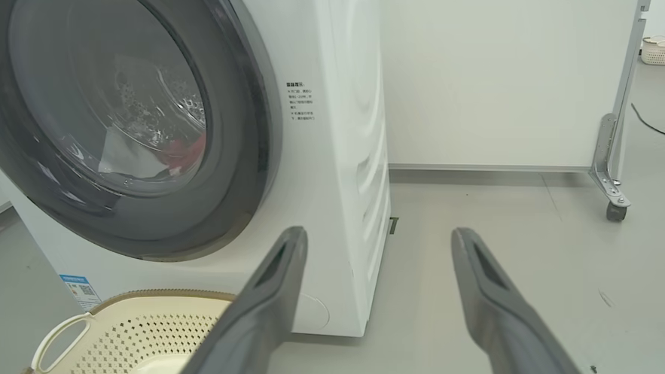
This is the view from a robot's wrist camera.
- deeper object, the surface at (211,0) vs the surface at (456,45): the surface at (456,45)
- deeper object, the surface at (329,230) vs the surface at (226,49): the surface at (329,230)
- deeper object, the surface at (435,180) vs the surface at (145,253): the surface at (435,180)
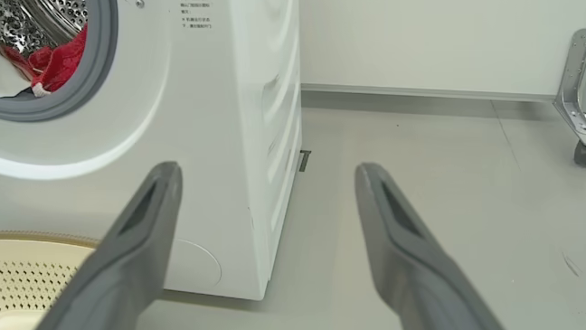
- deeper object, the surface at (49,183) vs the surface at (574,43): the surface at (574,43)
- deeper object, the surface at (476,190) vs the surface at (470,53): the surface at (470,53)
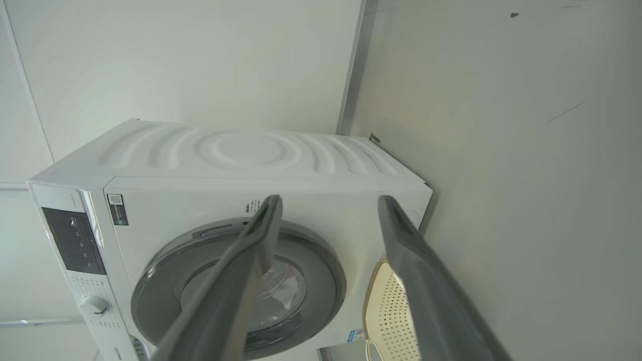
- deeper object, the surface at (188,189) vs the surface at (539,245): the surface at (188,189)
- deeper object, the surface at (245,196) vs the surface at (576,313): the surface at (245,196)
